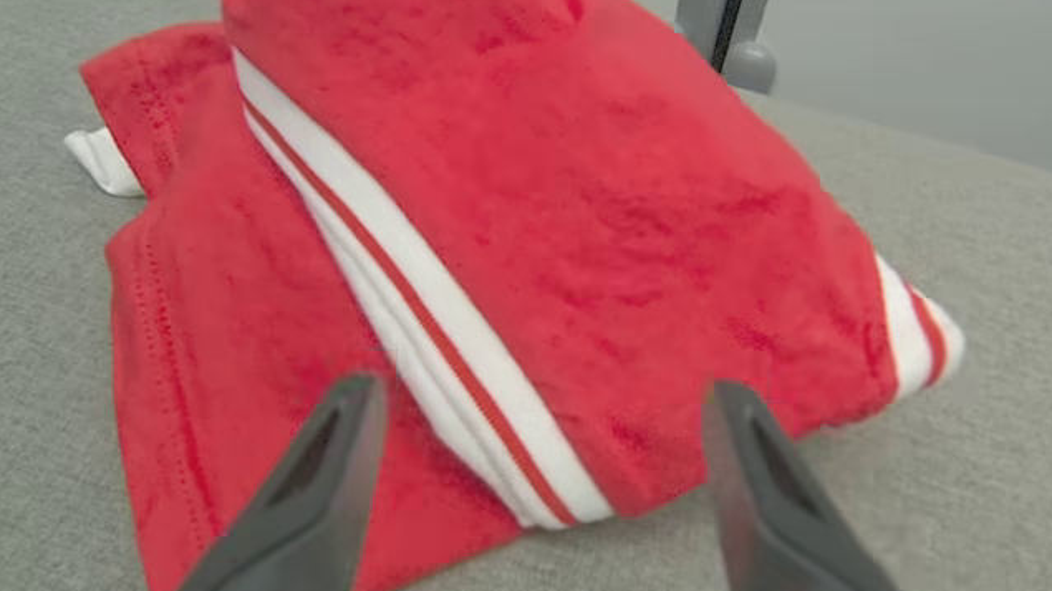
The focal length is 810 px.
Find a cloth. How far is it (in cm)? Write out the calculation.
Pixel: (448, 154)
Edges: (149, 580), (682, 40)
Size in pixels = sqrt((682 - 149)^2 + (580 - 40)^2) = 759 px
True size: about 17.5 cm
Distance = focal length * true size / size in pixels = 810 * 17.5 / 759 = 18.7 cm
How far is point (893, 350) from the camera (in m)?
0.174
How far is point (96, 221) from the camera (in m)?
0.250
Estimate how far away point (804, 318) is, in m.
0.175
